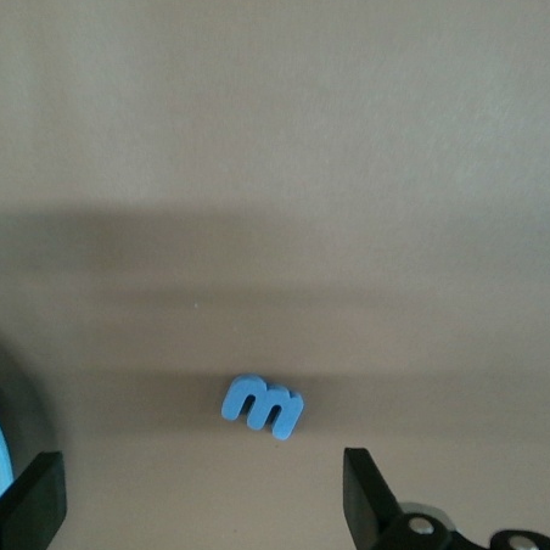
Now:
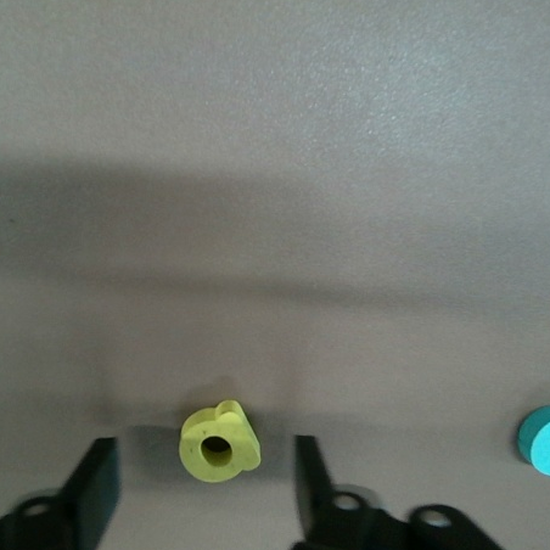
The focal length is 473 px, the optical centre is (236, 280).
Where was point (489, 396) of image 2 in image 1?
out of view
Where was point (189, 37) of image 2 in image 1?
[379, 344]
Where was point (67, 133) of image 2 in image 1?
[311, 399]
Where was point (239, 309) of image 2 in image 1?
[412, 484]
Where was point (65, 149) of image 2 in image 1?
[309, 407]
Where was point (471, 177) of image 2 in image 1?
out of view
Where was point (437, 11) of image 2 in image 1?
[522, 315]
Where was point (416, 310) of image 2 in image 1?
[525, 476]
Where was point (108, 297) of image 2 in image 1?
[334, 483]
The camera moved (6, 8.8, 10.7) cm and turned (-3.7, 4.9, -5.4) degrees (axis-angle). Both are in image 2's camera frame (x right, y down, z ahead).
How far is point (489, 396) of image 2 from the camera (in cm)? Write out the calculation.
In image 1: out of view, so can't triangulate
Depth by eye ~ 16.3 cm
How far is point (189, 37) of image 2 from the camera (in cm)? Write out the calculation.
In image 1: (379, 344)
Lens distortion: small
Corrected for the turn = (379, 344) rotated by (3.7, -4.9, 5.4) degrees = (330, 323)
Disparity in y = 323 - 37 = 286 px
Pixels from centre = 323 - 280 = 43 px
Depth = (focal length * move down - pixels from centre * move ahead) / disparity = (473 * 8.8 - 43 * 10.7) / 286 = (4162.4 - 460.1) / 286 = 3702.3 / 286 = 12.9 cm
